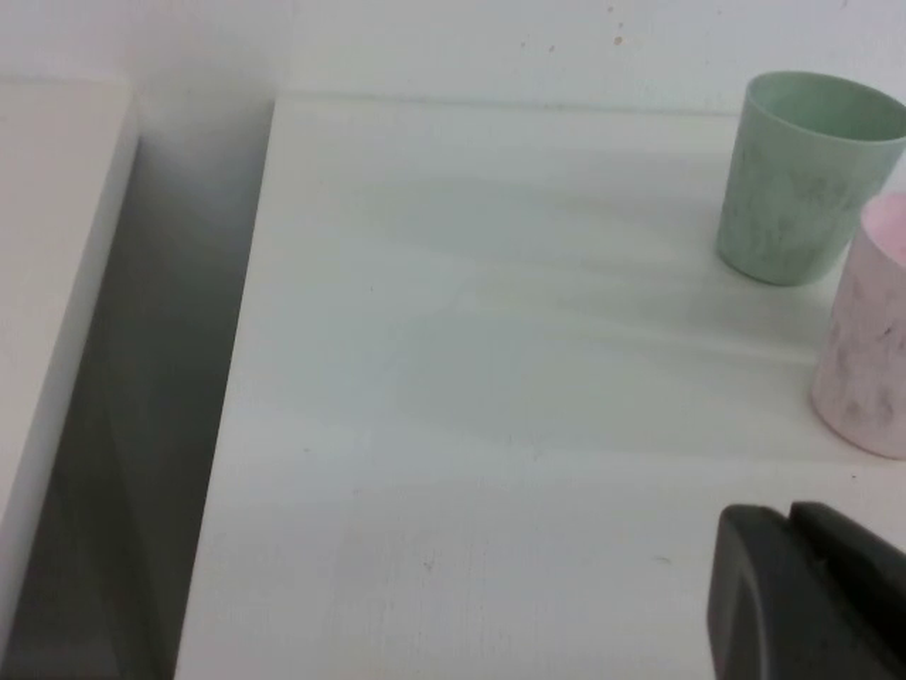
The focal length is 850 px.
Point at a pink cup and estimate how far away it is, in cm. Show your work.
Location: (867, 347)
Edges: (858, 230), (858, 446)
Size in pixels = 446 - 230 = 216 px
Real size ≈ 8.7 cm
Depth = focal length * real size / size in pixels = 850 * 8.7 / 216 = 34.2 cm
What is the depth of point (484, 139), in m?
0.535
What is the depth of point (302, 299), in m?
0.392
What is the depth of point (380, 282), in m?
0.407
